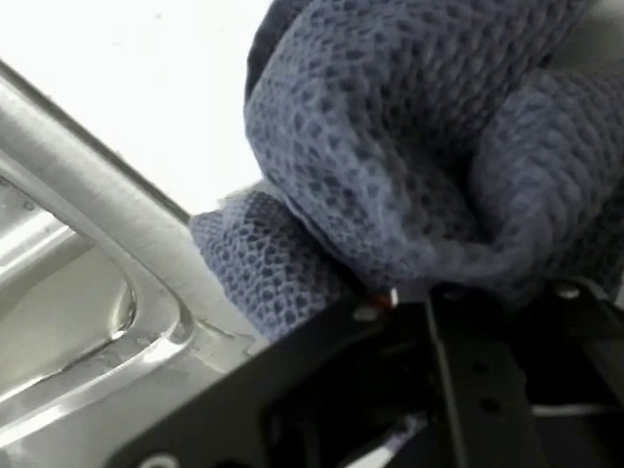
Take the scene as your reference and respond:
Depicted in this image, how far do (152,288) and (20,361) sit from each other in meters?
0.147

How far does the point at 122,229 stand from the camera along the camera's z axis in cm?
27.5

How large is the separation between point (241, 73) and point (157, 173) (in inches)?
2.32

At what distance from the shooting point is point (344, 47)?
0.132 m

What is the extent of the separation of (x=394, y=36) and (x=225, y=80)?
0.337ft

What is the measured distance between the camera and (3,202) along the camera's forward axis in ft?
1.461

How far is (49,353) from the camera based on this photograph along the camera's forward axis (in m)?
0.379

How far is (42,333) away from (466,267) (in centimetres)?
34.4

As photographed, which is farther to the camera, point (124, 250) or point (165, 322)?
point (165, 322)

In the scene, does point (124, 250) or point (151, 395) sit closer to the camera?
point (124, 250)

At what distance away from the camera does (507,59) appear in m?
0.134

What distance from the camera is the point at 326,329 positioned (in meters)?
0.116

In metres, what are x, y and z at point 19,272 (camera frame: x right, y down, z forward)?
(-0.199, 0.025, 0.458)

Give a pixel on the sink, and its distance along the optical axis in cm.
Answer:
(10,117), 24.0 cm

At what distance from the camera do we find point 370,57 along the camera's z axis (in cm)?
12.9

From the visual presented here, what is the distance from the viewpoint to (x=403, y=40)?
0.425ft

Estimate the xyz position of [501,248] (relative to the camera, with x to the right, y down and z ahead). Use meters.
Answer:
(0.036, 0.003, 0.122)

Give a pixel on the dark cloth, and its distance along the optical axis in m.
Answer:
(440, 90), 0.132 m

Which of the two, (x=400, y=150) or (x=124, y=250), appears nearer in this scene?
(x=400, y=150)
